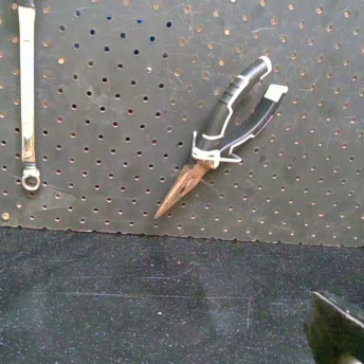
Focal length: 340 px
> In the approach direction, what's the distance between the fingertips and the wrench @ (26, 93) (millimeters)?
241 mm.
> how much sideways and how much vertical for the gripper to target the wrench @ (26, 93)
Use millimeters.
Left 103 mm, then up 16 mm.
